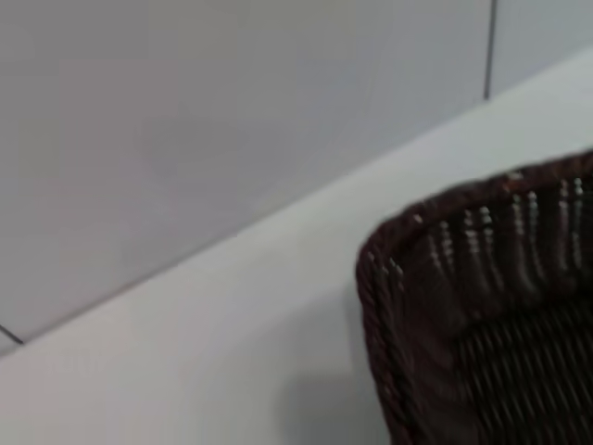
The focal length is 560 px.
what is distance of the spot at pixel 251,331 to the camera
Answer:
The camera is 0.455 meters from the spot at pixel 251,331.
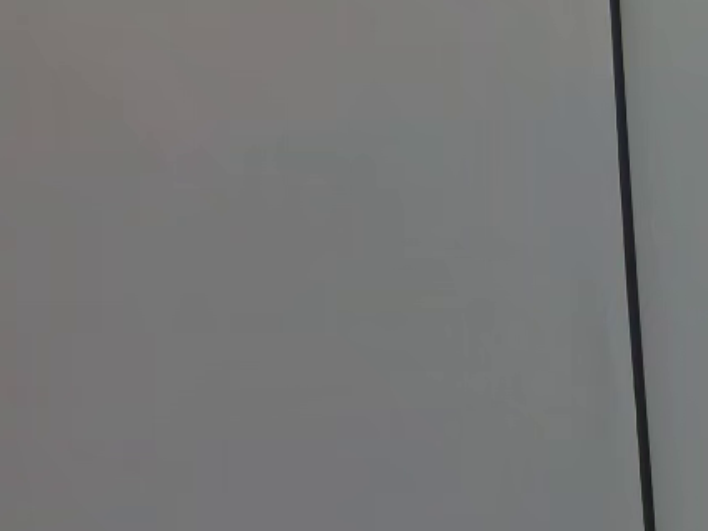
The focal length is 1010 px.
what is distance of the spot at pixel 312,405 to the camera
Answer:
The camera is 0.429 meters from the spot at pixel 312,405.
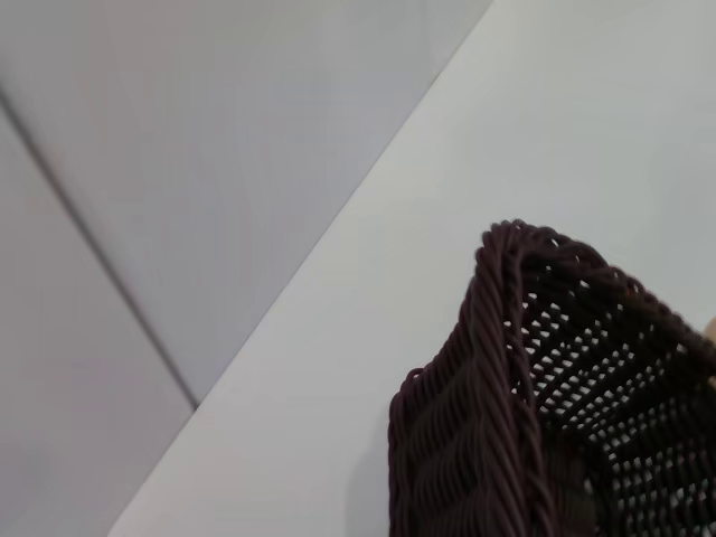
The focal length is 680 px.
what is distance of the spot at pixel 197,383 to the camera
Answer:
The camera is 0.506 meters from the spot at pixel 197,383.
